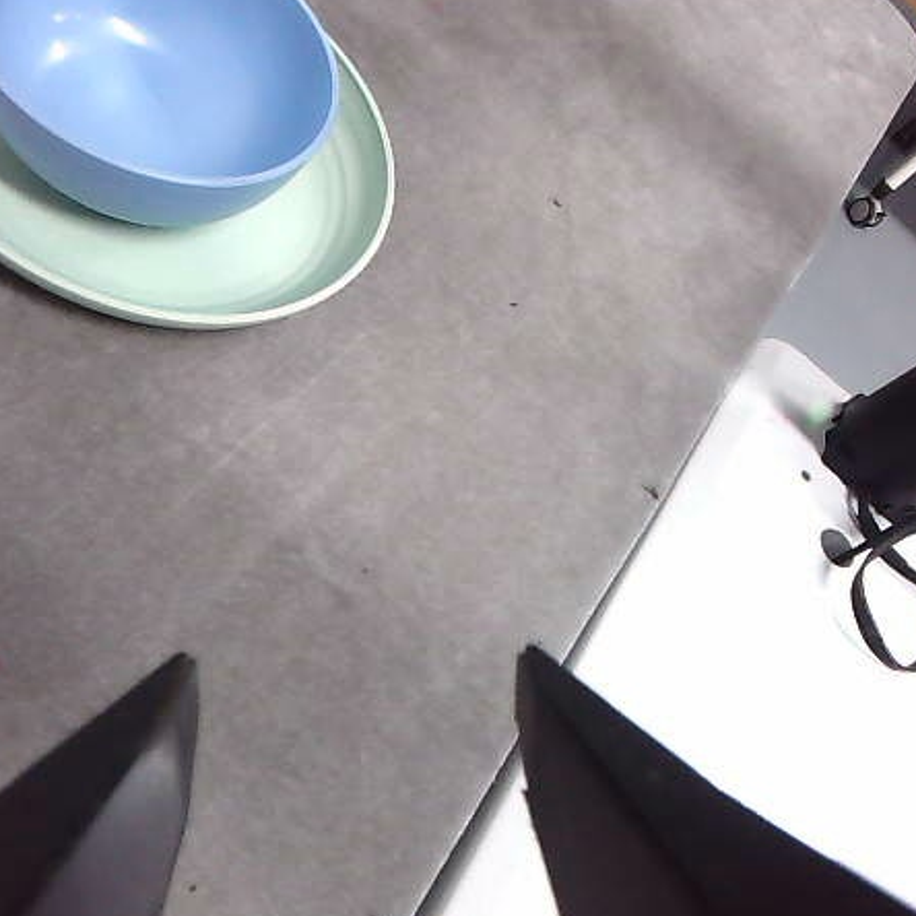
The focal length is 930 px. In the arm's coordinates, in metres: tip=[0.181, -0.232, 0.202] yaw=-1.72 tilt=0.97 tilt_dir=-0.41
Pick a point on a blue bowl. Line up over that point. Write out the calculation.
Blue bowl: pixel (143, 71)
Where the gripper would land: (138, 881)
Error right in the image ~ -0.040 m
Error up in the image ~ 0.313 m
Image right, in the arm's axes = (cos(yaw), sin(yaw)) = (cos(-1.72), sin(-1.72)) = (-0.149, -0.989)
Image up, in the arm's axes = (-sin(yaw), cos(yaw)) = (0.989, -0.149)
Move = error right * image right + error up * image up = -0.040 * (-0.149, -0.989) + 0.313 * (0.989, -0.149) = (0.316, -0.007) m
New position = tip + move = (0.181, -0.232) + (0.316, -0.007) = (0.497, -0.239) m
Distance to move = sqrt(0.316**2 + (-0.007)**2) = 0.316 m
Lined up already (within 0.02 m)? 0.316 >= 0.02, so no
